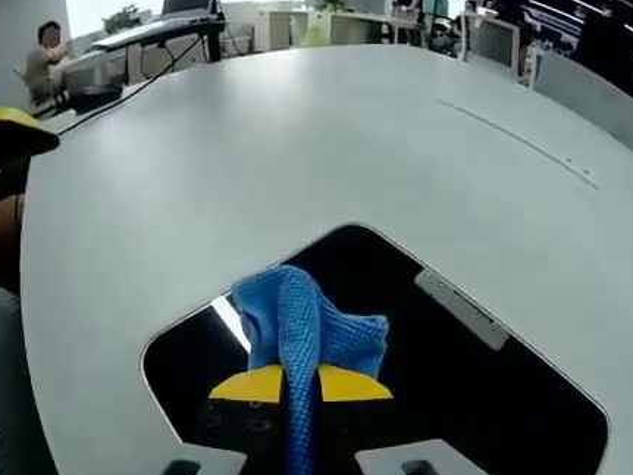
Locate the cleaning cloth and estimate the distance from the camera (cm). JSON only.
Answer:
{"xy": [303, 340], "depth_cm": 11.0}

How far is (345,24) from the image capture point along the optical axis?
3.118 meters

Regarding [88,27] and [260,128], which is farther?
[88,27]

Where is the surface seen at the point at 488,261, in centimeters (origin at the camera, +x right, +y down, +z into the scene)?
(11.9, 1.7, 19.0)

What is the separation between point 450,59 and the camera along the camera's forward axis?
2.779 feet

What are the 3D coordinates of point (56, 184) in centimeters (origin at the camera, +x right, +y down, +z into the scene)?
(-27.1, -5.5, 23.6)

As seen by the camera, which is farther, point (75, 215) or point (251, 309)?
point (75, 215)

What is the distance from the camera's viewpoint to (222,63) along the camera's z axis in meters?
0.589

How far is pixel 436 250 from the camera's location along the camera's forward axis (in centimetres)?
19.5

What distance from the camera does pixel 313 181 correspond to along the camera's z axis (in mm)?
246

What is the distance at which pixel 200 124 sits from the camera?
0.326m

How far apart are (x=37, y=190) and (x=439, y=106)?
0.554m

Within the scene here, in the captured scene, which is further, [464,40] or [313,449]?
[464,40]

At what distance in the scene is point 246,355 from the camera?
0.134m

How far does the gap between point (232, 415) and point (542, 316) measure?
0.621ft

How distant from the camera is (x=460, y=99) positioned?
473mm

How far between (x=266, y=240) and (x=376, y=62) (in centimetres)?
63.5

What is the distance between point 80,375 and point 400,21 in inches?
163.80

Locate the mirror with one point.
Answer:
(501,380)
